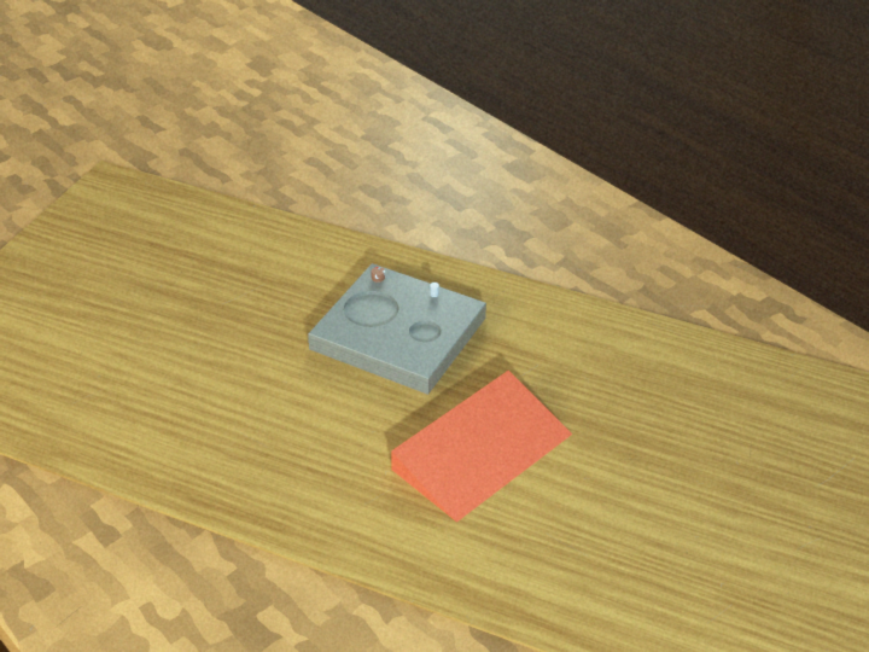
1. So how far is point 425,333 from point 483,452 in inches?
4
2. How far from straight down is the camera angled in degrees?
48
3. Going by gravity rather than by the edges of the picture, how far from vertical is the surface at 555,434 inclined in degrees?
73
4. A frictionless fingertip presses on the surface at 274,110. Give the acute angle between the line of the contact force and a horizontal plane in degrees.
90
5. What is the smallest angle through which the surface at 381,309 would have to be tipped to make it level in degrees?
0
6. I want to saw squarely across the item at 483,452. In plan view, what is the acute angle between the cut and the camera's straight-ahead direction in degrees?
44
